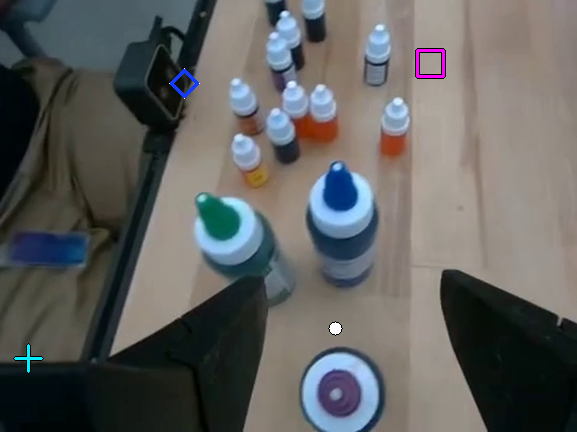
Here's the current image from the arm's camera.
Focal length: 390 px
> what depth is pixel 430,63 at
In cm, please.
30.6 cm.
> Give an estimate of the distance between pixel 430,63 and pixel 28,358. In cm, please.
51.2 cm.
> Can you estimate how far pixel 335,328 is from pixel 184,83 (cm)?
22.5 cm.
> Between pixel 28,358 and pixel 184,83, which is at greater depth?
Pixel 28,358.
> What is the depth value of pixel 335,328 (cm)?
23.5 cm.
